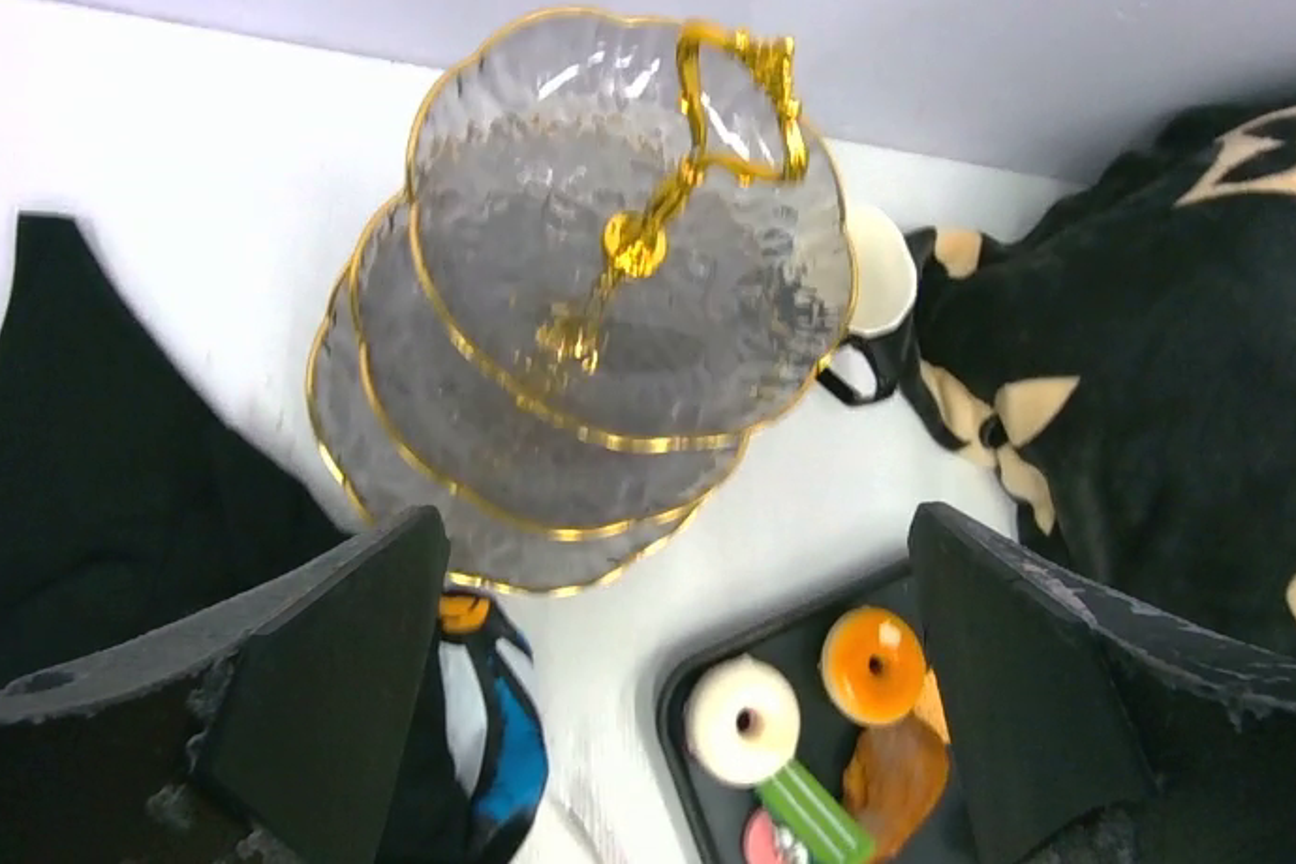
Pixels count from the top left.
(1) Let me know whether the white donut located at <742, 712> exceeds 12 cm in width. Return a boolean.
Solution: false
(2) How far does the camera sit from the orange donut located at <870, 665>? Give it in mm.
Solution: 512 mm
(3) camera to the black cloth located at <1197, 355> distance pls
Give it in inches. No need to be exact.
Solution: 19 in
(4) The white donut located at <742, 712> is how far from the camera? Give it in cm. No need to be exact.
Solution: 48 cm
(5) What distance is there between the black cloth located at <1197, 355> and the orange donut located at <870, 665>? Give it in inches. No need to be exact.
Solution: 11 in
